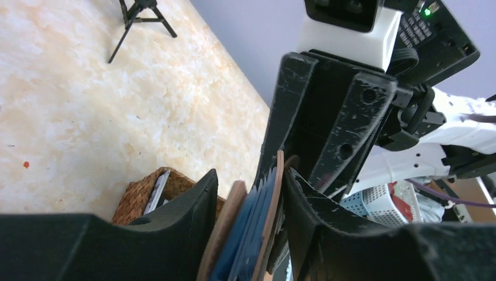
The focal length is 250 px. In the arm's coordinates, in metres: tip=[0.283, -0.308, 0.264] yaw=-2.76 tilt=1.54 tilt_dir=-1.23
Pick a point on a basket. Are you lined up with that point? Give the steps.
Basket: at (135, 199)
Spot straight below the gripper: (93, 248)
Offset right in the picture ≈ 0.012 m
Offset up in the picture ≈ 0.048 m
Picture right, in the arm's axes = (cos(yaw), sin(yaw)) = (cos(-2.76), sin(-2.76)) = (-0.928, -0.372)
Picture up, in the arm's axes = (-sin(yaw), cos(yaw)) = (0.372, -0.928)
Move = offset right × picture right + offset up × picture up = 0.012 × (-0.928, -0.372) + 0.048 × (0.372, -0.928) = (0.007, -0.049) m
New position = tip + move = (0.283, -0.308) + (0.007, -0.049) = (0.290, -0.357) m
Distance to move = √(0.007² + (-0.049)²) = 0.049 m
Lined up (within 0.02 m)? 0.049 ≥ 0.02, so no
